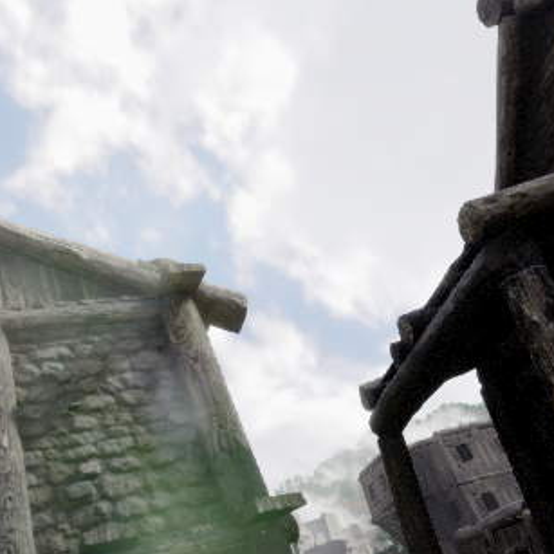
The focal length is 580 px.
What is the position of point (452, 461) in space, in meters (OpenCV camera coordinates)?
(9.34, 10.34, 33.82)

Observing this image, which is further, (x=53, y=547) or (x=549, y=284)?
(x=549, y=284)

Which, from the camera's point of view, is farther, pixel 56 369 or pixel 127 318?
pixel 127 318

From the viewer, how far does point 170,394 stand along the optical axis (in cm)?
648

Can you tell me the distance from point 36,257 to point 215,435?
3217 mm

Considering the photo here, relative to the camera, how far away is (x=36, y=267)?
6.96m

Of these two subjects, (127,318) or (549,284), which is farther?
(127,318)

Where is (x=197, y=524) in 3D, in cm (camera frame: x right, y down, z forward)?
(-82, 251, 564)

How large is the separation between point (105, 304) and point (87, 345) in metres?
0.61

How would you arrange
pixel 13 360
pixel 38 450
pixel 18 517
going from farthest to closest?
pixel 13 360 → pixel 38 450 → pixel 18 517

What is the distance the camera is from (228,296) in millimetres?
7475

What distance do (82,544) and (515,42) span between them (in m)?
7.89

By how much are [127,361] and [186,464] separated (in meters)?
1.39

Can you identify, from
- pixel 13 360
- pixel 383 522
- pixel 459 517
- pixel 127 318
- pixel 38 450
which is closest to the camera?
pixel 38 450

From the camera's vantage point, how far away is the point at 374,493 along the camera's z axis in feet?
122

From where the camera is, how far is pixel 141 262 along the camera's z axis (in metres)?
7.35

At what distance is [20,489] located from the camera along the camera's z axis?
5.11m

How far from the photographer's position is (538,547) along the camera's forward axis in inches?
648

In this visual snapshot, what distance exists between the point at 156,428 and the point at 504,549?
1529cm

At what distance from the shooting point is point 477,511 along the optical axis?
32.3 meters

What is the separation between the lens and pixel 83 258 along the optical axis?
7.10 metres

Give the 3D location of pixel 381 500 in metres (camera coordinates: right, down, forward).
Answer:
(6.11, 13.83, 36.40)

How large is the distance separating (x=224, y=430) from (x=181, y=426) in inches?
19.4
